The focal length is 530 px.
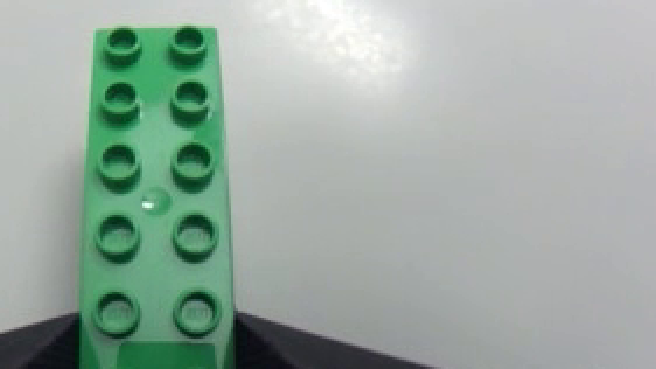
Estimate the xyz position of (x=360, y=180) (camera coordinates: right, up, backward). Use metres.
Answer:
(0.011, 0.001, -0.177)

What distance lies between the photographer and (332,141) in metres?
0.18

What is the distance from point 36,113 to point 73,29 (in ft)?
0.11

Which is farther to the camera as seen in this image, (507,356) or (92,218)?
(507,356)

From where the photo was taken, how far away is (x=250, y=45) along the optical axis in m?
0.18

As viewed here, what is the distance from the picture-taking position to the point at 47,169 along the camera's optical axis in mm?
151

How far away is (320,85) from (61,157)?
9.0 cm

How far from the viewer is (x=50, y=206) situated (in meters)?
0.15

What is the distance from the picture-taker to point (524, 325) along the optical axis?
18.3 cm

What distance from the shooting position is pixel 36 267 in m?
0.14

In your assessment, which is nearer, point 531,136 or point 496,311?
point 496,311

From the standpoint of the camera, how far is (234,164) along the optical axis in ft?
0.55

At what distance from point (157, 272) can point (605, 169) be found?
194 mm

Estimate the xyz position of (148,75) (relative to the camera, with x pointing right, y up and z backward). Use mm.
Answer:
(-40, 25, -115)

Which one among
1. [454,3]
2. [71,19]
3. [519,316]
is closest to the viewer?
[71,19]

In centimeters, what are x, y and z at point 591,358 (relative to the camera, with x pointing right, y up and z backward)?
(11.3, -6.7, -19.0)

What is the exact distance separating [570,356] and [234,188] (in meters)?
0.15

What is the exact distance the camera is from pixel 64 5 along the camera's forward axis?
0.16 metres

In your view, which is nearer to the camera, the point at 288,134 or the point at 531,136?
the point at 288,134

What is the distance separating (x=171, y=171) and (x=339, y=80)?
92mm

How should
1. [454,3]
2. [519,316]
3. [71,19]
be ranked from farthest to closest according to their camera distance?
1. [454,3]
2. [519,316]
3. [71,19]

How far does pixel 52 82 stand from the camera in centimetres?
15.7
